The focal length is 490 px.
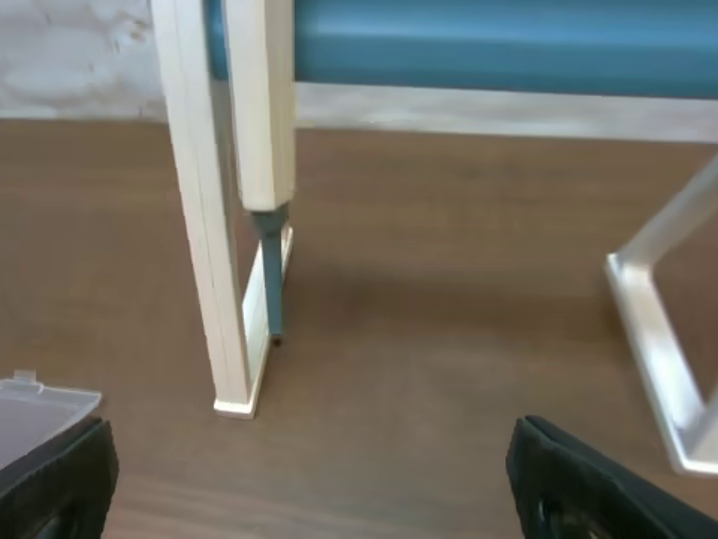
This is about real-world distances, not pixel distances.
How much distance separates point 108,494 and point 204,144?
0.159m

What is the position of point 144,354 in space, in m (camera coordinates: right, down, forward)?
(-0.160, 0.063, 0.350)

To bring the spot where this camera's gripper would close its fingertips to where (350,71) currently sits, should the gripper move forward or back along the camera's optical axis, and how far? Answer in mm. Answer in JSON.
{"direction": "forward", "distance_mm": 88}

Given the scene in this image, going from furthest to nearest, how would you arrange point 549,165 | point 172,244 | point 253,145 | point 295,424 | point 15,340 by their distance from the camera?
point 549,165 → point 172,244 → point 15,340 → point 295,424 → point 253,145

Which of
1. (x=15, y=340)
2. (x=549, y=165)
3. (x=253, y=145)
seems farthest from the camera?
(x=549, y=165)

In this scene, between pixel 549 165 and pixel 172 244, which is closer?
pixel 172 244

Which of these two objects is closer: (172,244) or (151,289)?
(151,289)

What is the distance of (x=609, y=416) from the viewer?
334mm

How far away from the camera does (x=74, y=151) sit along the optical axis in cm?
50.3

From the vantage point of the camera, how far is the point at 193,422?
0.318 metres

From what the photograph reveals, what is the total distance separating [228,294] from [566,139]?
0.413 meters

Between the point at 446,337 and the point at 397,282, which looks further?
the point at 397,282

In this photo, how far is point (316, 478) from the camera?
300 millimetres

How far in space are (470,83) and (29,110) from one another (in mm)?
564

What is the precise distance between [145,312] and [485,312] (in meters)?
0.264

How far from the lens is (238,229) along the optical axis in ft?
1.425

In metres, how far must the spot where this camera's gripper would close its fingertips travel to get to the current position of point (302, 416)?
0.238

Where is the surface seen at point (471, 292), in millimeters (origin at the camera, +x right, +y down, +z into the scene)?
(88, 18, 396)

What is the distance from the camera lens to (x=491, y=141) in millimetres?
522

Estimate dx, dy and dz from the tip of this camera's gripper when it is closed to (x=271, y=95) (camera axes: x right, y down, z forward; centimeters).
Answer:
(-2.2, -9.5, 7.8)

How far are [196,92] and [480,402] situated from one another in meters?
0.260

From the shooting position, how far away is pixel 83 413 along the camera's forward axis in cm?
31.4

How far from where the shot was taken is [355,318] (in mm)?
377

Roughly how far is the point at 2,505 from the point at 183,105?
17.5cm

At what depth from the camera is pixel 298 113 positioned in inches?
20.71

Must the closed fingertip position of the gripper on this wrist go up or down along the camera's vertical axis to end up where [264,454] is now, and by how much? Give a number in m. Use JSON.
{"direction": "down", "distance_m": 0.087}

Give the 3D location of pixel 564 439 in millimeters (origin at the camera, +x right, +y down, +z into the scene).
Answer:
(35, 29, 88)
